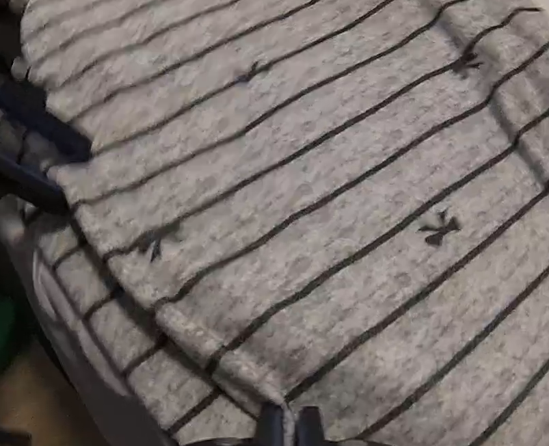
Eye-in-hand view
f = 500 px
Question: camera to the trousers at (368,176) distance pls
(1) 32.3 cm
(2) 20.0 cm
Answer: 2

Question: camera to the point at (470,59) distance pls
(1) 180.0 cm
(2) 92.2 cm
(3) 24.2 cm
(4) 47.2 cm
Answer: 3

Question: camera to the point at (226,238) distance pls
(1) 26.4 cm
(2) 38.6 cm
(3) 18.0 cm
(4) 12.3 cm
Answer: 3

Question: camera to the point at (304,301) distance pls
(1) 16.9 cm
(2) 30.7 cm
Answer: 1

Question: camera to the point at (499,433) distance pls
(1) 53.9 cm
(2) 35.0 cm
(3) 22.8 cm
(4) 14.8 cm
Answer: 4

